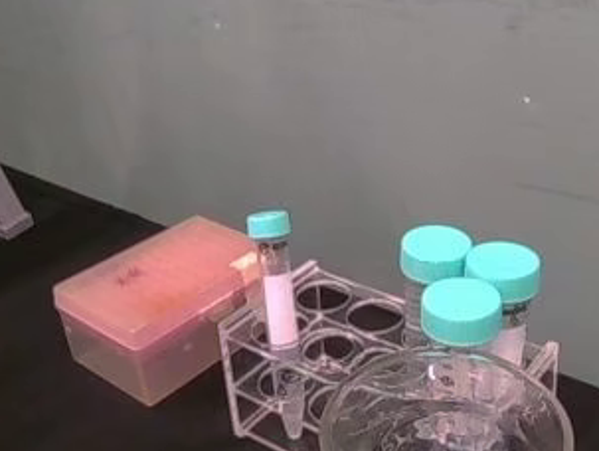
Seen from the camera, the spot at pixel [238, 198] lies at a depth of 104.7 cm.
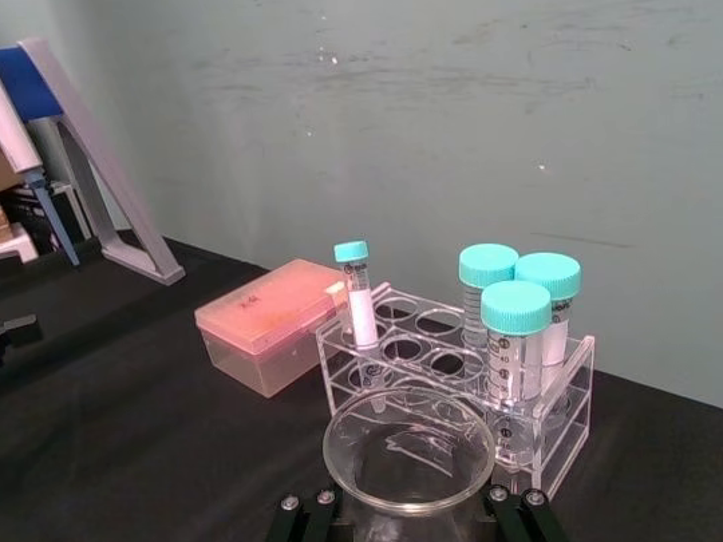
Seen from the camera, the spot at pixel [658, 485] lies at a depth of 29.3 cm.
